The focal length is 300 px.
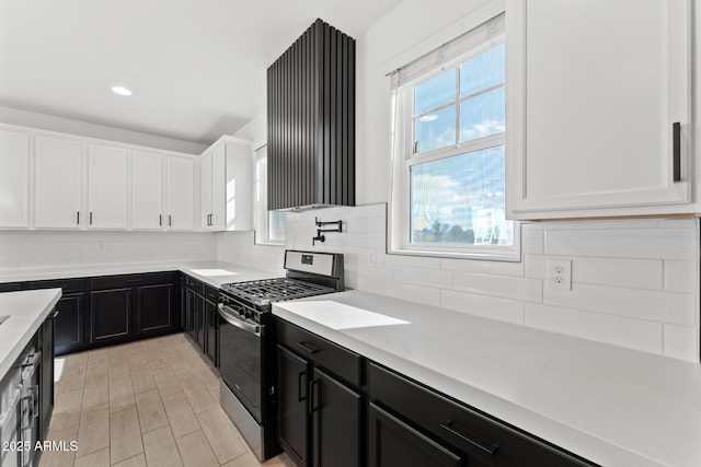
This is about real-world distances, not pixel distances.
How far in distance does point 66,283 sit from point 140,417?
6.28ft

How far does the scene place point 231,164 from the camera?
11.6ft

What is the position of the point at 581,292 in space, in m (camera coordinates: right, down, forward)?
(0.90, 0.23, 1.16)

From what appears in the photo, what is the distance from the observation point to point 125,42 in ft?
7.13

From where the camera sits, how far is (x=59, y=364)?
9.64 ft

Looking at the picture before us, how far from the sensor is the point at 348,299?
6.07 feet

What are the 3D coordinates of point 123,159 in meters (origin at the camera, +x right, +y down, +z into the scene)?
(-2.84, -0.93, 3.70)

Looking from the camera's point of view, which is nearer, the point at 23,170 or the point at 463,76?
the point at 463,76

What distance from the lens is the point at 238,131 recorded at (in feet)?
13.1

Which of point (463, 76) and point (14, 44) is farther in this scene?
point (14, 44)

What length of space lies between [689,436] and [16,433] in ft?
7.36

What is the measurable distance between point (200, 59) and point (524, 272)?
9.13ft

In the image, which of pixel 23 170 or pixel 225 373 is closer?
pixel 225 373

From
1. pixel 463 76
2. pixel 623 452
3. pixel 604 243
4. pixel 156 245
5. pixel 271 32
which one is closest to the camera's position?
pixel 623 452

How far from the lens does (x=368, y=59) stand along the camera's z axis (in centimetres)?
209

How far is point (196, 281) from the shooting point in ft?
10.4

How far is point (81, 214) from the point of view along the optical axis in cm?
344

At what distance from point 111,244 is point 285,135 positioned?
3.18m

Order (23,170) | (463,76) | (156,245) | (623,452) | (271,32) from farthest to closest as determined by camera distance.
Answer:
1. (156,245)
2. (23,170)
3. (271,32)
4. (463,76)
5. (623,452)

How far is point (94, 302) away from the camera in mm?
3256

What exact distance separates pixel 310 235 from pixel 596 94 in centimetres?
207

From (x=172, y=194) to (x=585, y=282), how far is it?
452 centimetres

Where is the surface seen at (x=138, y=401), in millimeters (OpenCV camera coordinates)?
(-1672, 1331, 2340)
